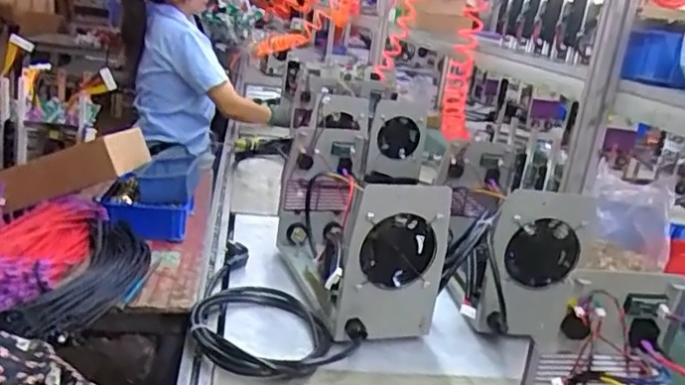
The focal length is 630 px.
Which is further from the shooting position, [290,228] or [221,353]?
[290,228]

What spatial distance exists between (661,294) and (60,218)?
0.883 metres

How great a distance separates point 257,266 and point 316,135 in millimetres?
257

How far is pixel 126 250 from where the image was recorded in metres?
1.022

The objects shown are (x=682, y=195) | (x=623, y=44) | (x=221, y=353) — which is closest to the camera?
(x=221, y=353)

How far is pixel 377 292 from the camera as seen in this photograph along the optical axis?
2.862 ft

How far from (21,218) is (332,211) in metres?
0.533

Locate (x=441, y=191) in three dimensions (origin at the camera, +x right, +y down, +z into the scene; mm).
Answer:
(133, -2, 851)

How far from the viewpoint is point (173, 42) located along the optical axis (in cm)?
204.9

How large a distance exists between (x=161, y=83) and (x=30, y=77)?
0.839 meters

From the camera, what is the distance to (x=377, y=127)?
1.669 meters

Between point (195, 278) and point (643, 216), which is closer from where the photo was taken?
point (195, 278)

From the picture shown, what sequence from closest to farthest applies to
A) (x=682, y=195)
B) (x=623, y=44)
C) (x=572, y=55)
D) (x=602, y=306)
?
(x=602, y=306)
(x=623, y=44)
(x=572, y=55)
(x=682, y=195)

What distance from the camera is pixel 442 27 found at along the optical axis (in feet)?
8.714

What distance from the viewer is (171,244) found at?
3.598 feet

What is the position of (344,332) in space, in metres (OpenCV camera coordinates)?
(0.004, 0.198, 0.894)

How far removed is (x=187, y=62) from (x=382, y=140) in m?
0.767

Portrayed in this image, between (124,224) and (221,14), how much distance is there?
148.9cm

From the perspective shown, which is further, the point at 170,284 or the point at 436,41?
the point at 436,41

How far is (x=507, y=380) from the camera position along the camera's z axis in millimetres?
866

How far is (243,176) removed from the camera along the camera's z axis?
1660 millimetres

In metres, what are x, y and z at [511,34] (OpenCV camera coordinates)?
(0.499, -0.466, 1.865)

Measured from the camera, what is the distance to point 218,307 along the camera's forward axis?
96.3cm
